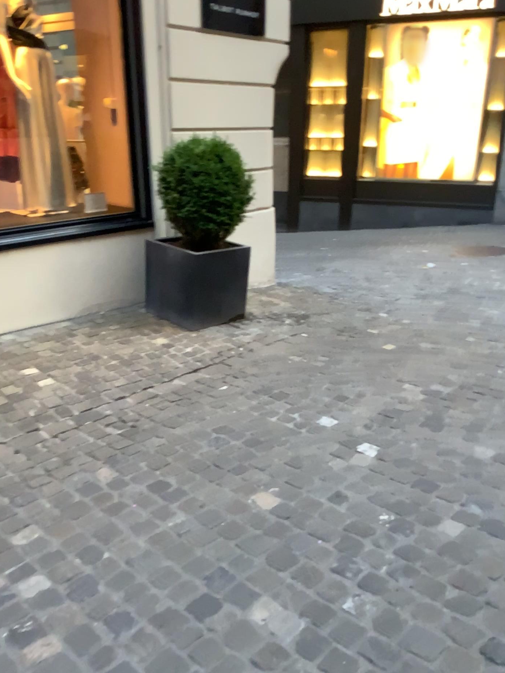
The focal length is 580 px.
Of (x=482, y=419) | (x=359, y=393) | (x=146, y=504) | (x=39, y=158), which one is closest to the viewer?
(x=146, y=504)

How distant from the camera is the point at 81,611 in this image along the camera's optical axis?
170cm

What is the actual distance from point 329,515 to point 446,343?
231cm

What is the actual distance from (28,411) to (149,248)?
5.65 feet

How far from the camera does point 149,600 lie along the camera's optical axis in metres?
1.73

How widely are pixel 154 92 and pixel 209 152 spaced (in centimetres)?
79

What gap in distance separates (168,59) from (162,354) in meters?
2.37

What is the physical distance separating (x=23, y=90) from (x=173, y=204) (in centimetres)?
139

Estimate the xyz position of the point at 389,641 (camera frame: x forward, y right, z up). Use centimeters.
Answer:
(157, 37, -82)

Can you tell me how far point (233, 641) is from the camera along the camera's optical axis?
1577 mm

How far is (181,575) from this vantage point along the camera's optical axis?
183 cm

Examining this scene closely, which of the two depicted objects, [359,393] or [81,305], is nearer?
[359,393]

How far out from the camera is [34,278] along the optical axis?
4.15 metres

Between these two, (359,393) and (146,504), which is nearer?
(146,504)

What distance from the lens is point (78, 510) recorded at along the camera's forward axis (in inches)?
86.5

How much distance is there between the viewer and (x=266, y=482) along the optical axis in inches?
92.6

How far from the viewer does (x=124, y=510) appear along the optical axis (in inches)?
86.2

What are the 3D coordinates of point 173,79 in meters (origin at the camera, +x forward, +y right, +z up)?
(4.64, -0.64, 2.09)

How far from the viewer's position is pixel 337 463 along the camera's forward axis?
8.16 ft

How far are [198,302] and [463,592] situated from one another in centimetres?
309

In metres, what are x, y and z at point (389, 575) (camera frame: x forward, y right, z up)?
(1.80, 0.43, -0.74)

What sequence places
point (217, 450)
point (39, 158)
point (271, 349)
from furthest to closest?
point (39, 158), point (271, 349), point (217, 450)

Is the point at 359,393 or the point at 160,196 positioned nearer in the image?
the point at 359,393
